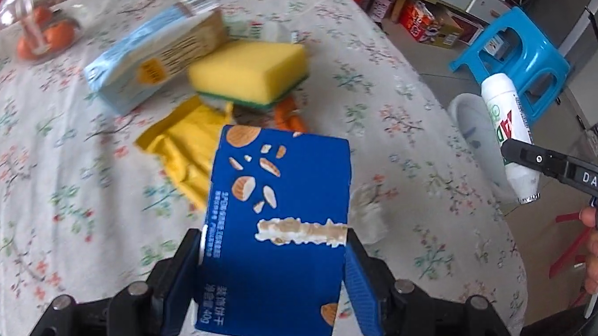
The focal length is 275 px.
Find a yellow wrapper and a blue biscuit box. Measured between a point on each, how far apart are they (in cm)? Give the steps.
Yellow wrapper: at (186, 140), depth ≈ 19.6 cm
Blue biscuit box: at (279, 225), depth ≈ 10.5 cm
Gap in the image plane ≈ 7.8 cm
Depth gap = 19.6 - 10.5 = 9.1 cm
Straight-line distance = sqrt(gap in the image plane^2 + depth gap^2) = sqrt(7.8^2 + 9.1^2) = 12.0 cm
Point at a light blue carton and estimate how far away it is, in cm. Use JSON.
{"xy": [155, 60], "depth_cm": 19.1}
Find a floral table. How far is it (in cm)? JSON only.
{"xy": [35, 176], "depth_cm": 16.5}
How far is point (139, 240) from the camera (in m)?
0.17
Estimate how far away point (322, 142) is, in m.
0.12
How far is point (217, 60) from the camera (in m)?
0.21
